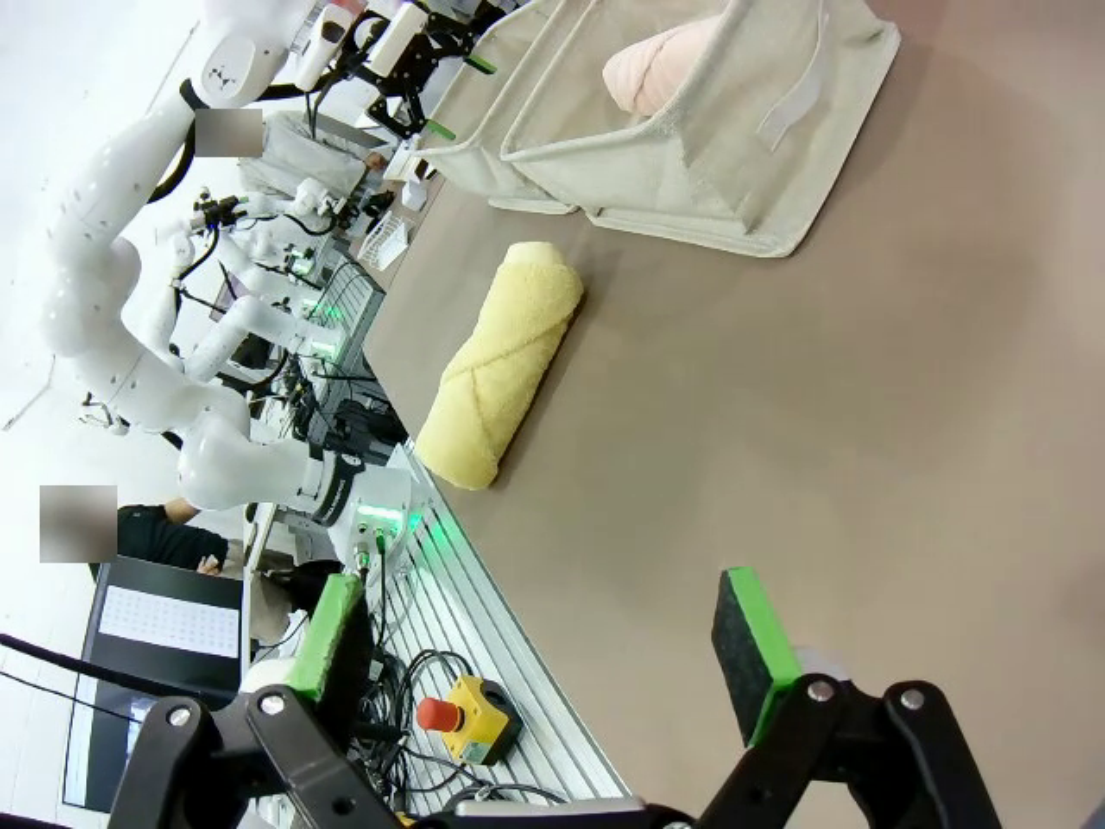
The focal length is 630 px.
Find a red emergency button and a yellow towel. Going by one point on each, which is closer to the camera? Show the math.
Red emergency button: at (453, 712), depth: about 62.3 cm
Yellow towel: at (501, 363), depth: about 52.7 cm
Comparison: 52.7 < 62.3
Closer: yellow towel
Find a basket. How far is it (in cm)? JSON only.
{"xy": [726, 171], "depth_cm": 33.1}
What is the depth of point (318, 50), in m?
0.505
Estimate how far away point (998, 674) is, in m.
0.198
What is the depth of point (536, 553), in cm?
48.0
